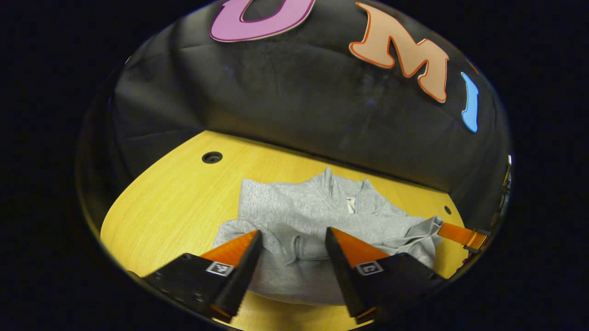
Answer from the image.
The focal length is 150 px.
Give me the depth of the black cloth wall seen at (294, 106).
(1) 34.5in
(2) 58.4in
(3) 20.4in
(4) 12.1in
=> (4)
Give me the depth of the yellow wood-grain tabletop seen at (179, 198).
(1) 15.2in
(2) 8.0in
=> (2)
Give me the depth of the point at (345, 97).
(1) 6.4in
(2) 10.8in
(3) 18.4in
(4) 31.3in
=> (2)
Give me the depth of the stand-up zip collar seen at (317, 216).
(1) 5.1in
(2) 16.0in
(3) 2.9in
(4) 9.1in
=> (4)
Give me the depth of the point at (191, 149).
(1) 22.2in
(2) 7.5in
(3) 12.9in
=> (3)
